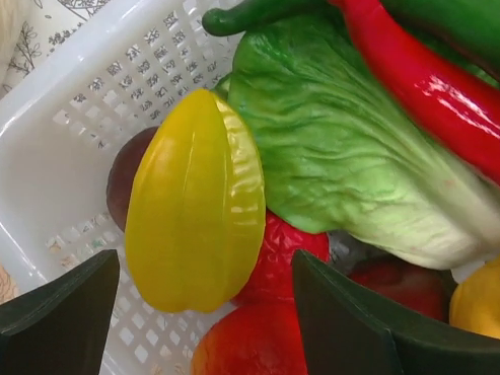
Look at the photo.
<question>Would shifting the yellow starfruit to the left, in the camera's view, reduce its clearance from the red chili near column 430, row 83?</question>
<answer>No</answer>
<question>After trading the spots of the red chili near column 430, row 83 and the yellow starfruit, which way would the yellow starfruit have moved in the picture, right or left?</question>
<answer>Right</answer>
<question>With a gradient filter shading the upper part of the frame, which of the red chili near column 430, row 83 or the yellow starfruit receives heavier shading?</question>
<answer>The red chili</answer>
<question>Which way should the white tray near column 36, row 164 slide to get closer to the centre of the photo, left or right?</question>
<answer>Right</answer>
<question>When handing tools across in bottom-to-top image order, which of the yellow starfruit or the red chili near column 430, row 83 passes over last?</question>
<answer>The red chili</answer>
